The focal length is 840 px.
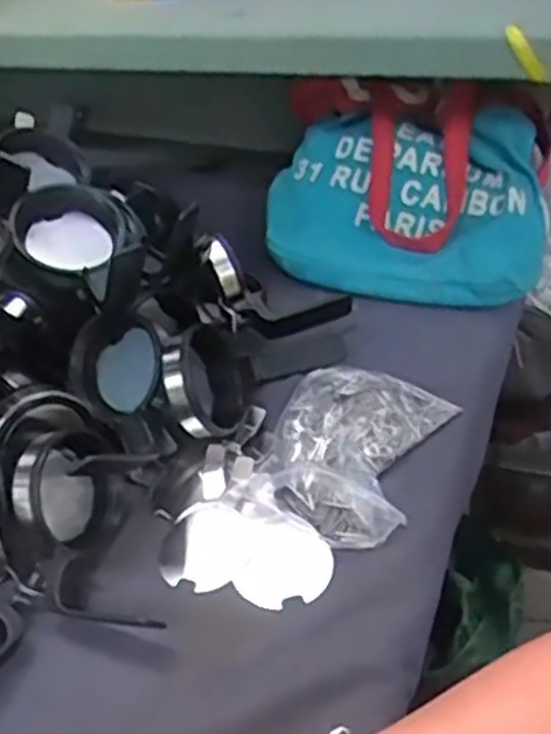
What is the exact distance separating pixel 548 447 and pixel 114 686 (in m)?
0.67

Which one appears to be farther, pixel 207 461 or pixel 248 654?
pixel 207 461

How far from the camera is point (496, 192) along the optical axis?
24.54 inches

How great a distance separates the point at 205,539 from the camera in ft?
1.59

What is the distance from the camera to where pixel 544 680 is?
308 millimetres

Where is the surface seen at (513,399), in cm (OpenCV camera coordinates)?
(34.2, 4.7, 119.7)

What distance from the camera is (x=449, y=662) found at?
2.515 ft

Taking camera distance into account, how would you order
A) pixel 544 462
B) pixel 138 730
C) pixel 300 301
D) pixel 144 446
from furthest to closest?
pixel 544 462 → pixel 300 301 → pixel 144 446 → pixel 138 730

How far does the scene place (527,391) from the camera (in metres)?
1.20

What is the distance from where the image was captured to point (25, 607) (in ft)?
1.51

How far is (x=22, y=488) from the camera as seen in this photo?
18.07 inches

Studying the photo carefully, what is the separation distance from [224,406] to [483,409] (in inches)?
6.84

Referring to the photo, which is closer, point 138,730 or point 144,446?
point 138,730

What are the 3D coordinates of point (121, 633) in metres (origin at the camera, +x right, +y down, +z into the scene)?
(-0.082, 0.141, 0.440)

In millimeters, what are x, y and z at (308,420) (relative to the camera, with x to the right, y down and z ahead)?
(21, 34, 539)

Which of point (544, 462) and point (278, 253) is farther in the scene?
point (544, 462)

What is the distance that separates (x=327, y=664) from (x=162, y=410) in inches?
7.91

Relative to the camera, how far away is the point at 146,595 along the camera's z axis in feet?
1.51

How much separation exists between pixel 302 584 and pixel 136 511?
0.12m

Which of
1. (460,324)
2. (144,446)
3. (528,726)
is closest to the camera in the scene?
(528,726)

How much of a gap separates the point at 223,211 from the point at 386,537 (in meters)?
0.48

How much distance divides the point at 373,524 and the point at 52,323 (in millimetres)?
258

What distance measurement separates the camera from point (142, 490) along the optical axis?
20.74 inches
